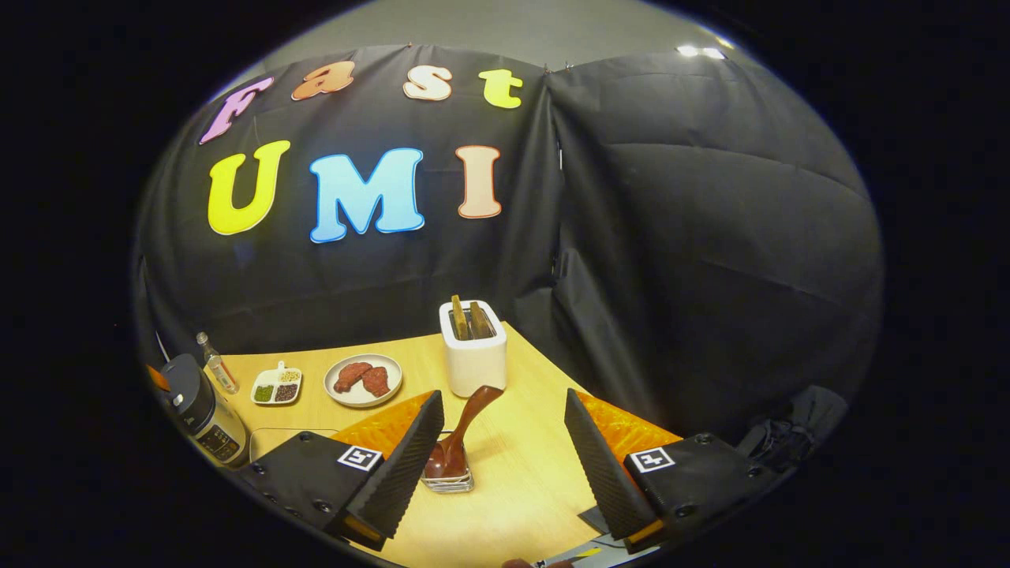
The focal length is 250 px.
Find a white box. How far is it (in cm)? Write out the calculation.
Pixel: (475, 356)
Edge pixels: (445, 351), (506, 342)
Size in the image = √((506 − 445)² + (351 − 342)²) = 62 px
True size ≈ 11.4 cm
Distance = focal length × true size ÷ size in the image = 250 × 11.4 ÷ 62 = 46.0 cm
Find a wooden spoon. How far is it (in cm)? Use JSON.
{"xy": [447, 460], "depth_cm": 25.3}
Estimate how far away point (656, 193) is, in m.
0.610
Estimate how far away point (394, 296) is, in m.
0.745
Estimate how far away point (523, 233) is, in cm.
93.0
